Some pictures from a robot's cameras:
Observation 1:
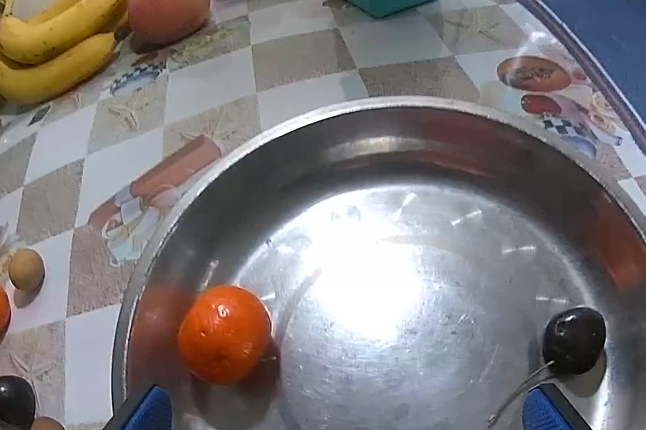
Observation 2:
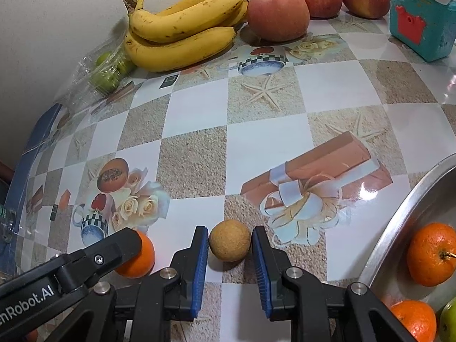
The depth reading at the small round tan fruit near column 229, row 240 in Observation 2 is 11.7 cm.
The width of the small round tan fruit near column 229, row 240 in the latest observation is 2.5 cm.
